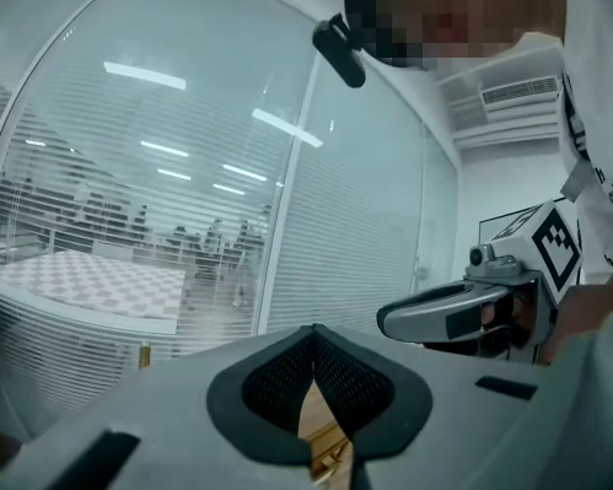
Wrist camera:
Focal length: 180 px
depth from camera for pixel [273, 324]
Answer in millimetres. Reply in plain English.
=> I'd estimate 694mm.
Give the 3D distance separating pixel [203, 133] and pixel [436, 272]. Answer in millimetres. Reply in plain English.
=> About 1984mm, straight-line.
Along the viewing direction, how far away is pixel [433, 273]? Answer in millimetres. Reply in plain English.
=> That's 1490mm.
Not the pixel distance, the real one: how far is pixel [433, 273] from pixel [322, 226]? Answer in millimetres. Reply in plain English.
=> About 1336mm apart.
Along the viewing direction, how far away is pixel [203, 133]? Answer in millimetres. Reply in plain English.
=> It's 488mm away.
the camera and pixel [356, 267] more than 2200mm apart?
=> No
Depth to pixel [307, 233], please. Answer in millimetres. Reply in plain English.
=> Approximately 737mm.
